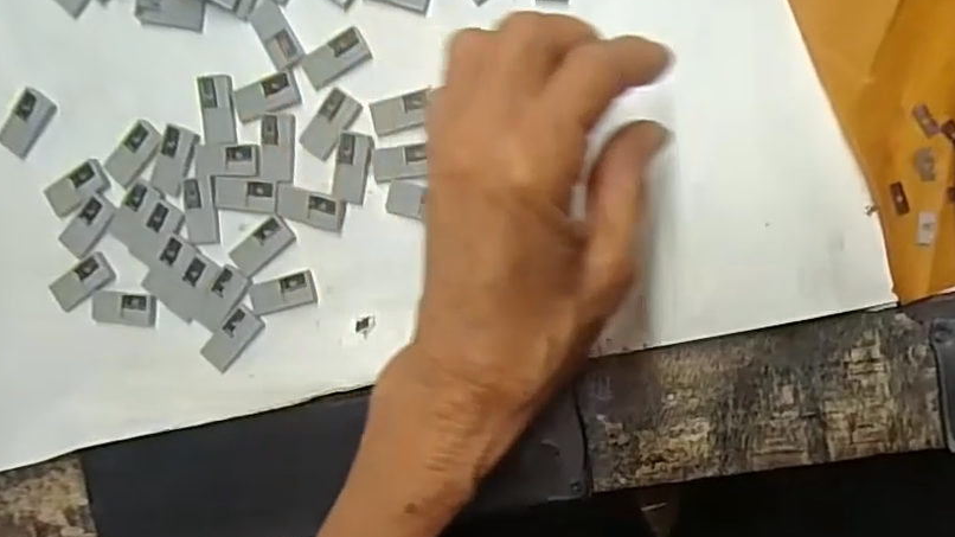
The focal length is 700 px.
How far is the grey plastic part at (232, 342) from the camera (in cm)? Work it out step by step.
Endpoints: (253, 312), (209, 362)
Real size ≈ 2.8 cm
Size in the image = √((253 - 209)² + (362 - 312)²) = 67 px
Distance = focal length × real size / size in the image = 700 × 2.8 / 67 = 29.3 cm
